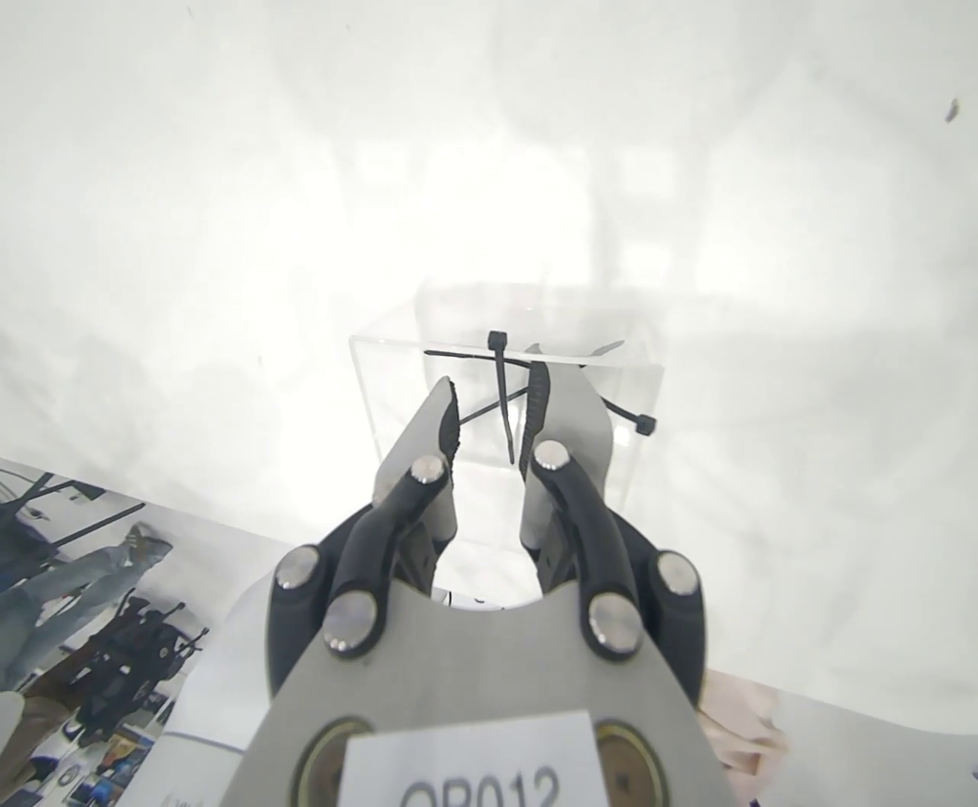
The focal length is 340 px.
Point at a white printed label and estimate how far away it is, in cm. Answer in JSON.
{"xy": [472, 766], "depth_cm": 4.7}
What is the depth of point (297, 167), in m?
0.121
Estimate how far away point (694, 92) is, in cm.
8.8
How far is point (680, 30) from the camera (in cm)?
8.3
